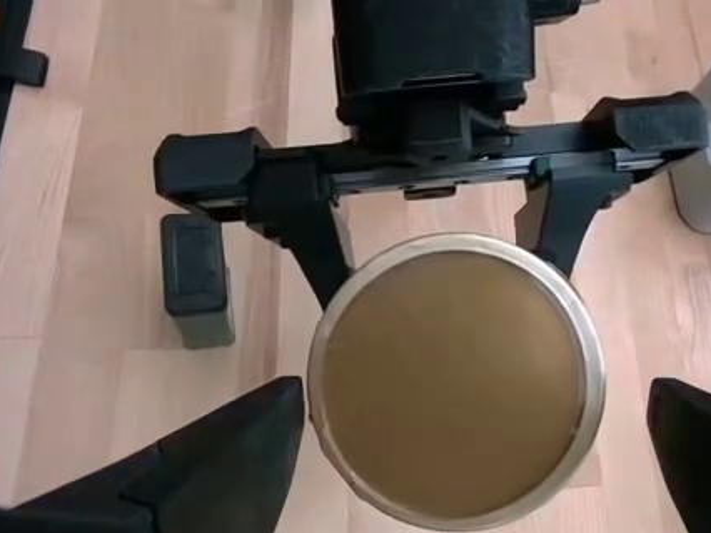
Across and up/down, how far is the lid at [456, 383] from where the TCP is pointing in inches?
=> Left: 0.2 inches; up: 0.1 inches.
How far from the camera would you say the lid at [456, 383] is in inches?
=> About 4.3 inches.
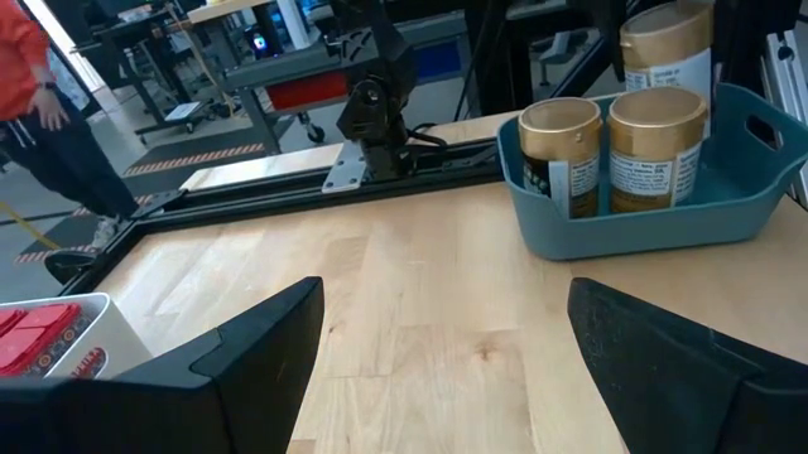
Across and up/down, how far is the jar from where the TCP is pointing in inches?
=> Right: 6.7 inches; up: 3.0 inches.
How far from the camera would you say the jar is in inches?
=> About 11.1 inches.
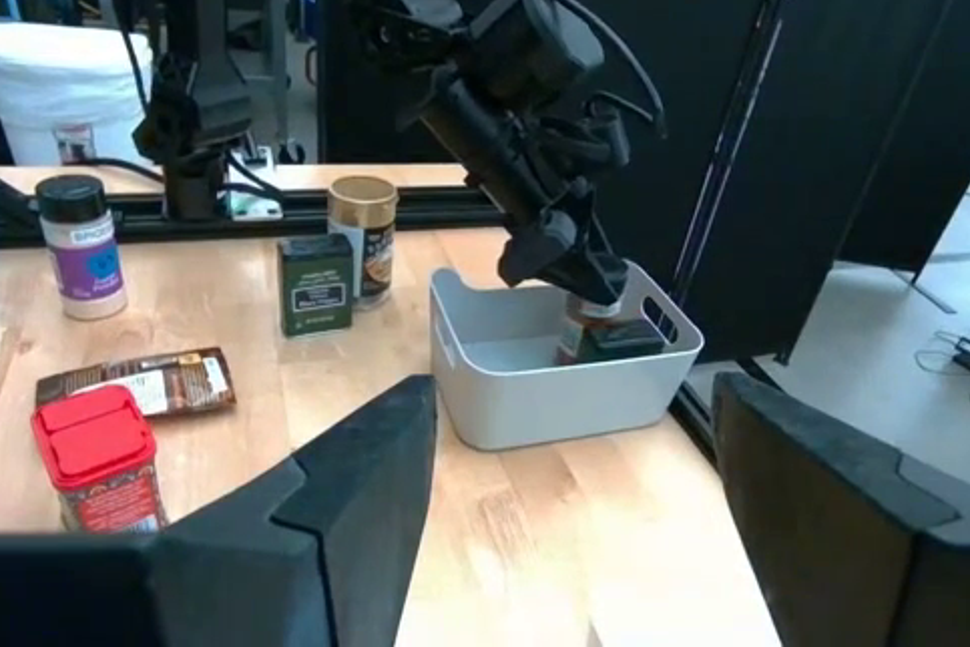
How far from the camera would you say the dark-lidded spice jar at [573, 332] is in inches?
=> About 20.4 inches.
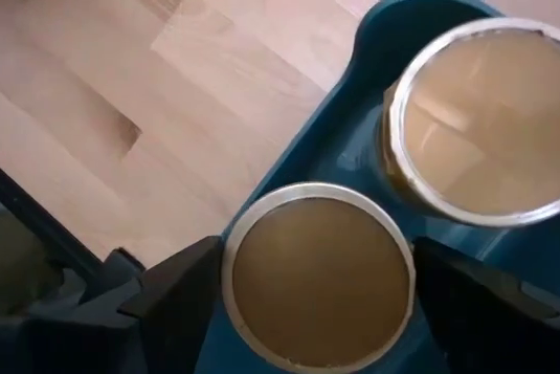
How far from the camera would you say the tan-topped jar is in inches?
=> About 3.8 inches.
